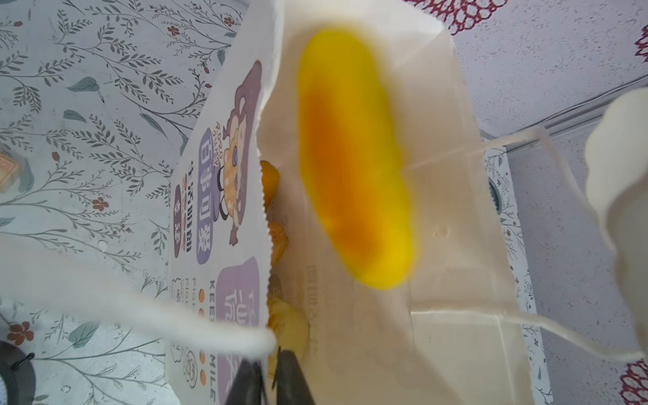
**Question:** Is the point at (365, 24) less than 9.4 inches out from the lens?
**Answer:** yes

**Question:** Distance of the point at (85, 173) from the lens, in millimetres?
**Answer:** 265 millimetres

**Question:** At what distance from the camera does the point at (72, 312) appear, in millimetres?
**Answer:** 226 millimetres

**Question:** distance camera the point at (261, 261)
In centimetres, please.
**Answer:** 9 centimetres

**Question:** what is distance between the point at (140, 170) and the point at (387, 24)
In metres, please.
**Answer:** 0.28 metres

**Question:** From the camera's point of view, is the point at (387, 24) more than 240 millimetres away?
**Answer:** no

